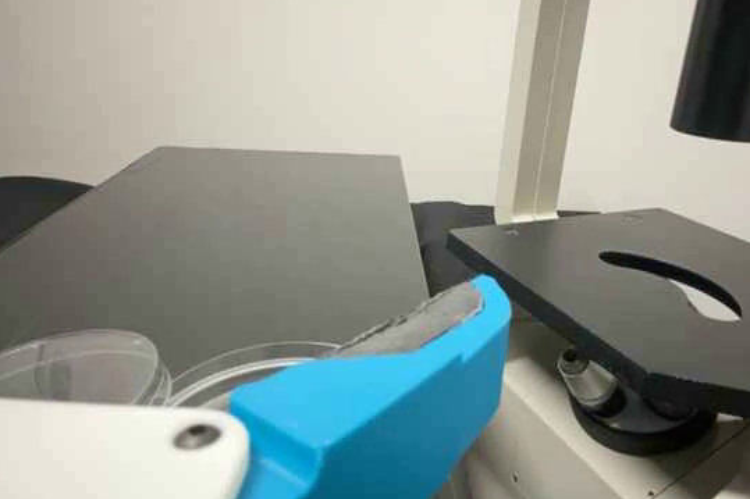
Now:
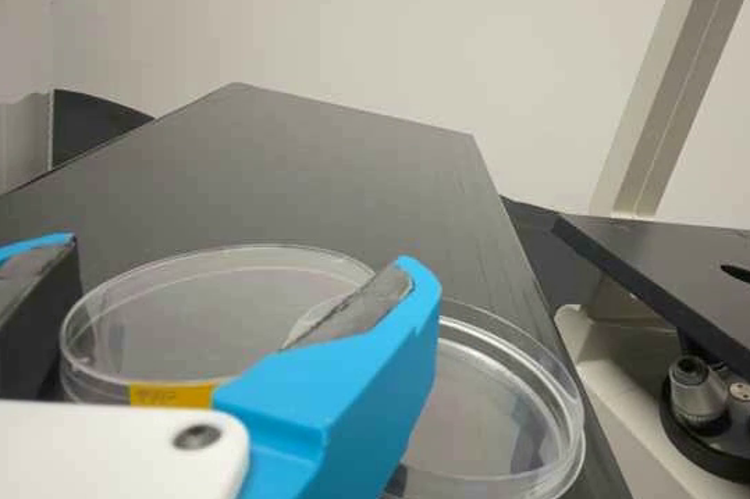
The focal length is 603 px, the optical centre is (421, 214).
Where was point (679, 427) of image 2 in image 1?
[583, 412]
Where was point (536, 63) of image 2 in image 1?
[466, 67]
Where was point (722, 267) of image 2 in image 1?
[601, 255]
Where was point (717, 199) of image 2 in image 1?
[665, 167]
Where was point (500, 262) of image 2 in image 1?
[395, 286]
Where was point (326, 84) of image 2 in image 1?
[267, 122]
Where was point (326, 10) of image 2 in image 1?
[253, 52]
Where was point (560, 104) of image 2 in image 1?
[497, 103]
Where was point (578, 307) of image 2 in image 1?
hidden
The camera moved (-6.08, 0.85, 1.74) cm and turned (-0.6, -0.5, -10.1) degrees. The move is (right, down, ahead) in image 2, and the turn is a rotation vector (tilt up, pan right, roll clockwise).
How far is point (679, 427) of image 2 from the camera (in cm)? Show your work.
Same point in image 1: (583, 412)
Lens distortion: small
Without the rotation = (583, 412) rotated by (0.6, 0.5, 10.1) degrees = (551, 431)
Shift in x = 551 - 679 = -128 px
Pixels from centre = 551 - 421 = 130 px
Depth = (focal length * move right - pixels from centre * move ahead) / shift = (603 * (-6.08) - 130 * 1.74) / (-128) = (-3666.24 - 226.2) / (-128) = -3892.44 / (-128) = 30.4 cm
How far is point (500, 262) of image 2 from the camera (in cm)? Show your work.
Same point in image 1: (395, 286)
Lens distortion: small
Without the rotation = (395, 286) rotated by (0.6, 0.5, 10.1) degrees = (389, 274)
Shift in x = 389 - 500 = -111 px
Pixels from centre = 389 - 421 = -32 px
Depth = (focal length * move right - pixels from centre * move ahead) / shift = (603 * (-6.08) - (-32) * 1.74) / (-111) = (-3666.24 - (-55.68)) / (-111) = -3610.56 / (-111) = 32.5 cm
